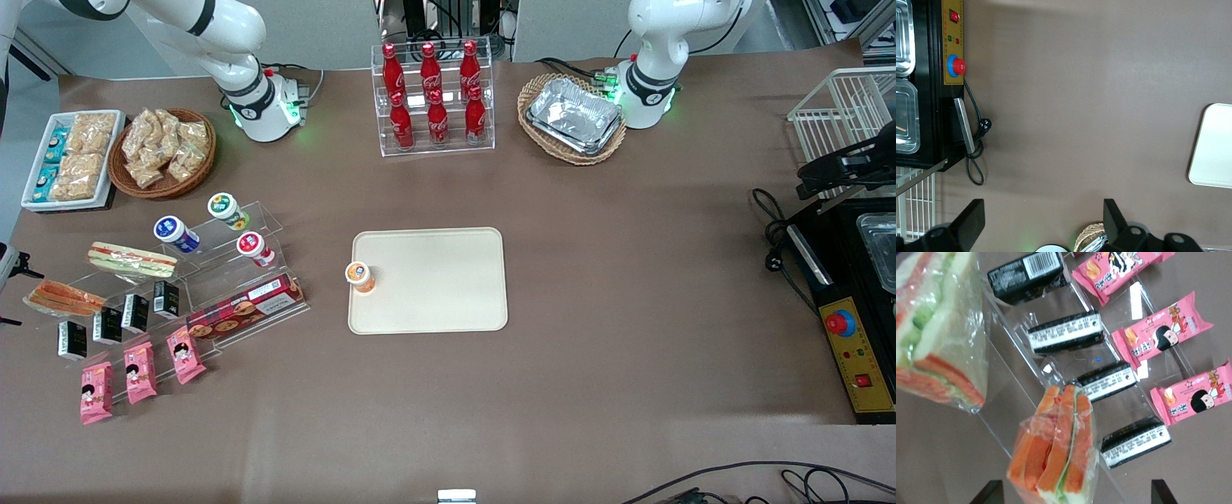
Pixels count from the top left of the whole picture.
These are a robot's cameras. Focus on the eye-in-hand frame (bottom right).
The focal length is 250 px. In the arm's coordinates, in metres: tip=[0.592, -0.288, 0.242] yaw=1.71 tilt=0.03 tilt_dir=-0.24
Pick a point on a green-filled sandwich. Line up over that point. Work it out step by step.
Green-filled sandwich: pixel (936, 324)
Going straight down, the gripper lands at: (1079, 482)
Error right in the picture ≈ -0.090 m
Error up in the picture ≈ 0.099 m
Picture right, in the arm's axes = (cos(yaw), sin(yaw)) = (cos(1.71), sin(1.71)) = (-0.139, 0.990)
Picture up, in the arm's axes = (-sin(yaw), cos(yaw)) = (-0.990, -0.139)
Move = error right × picture right + error up × picture up = -0.090 × (-0.139, 0.990) + 0.099 × (-0.990, -0.139) = (-0.085, -0.103) m
Goal = tip + move = (0.592, -0.288) + (-0.085, -0.103) = (0.507, -0.391) m
Distance to move = √((-0.085)² + (-0.103)²) = 0.134 m
Lined up before moving (within 0.02 m)? 0.134 ≥ 0.02, so no
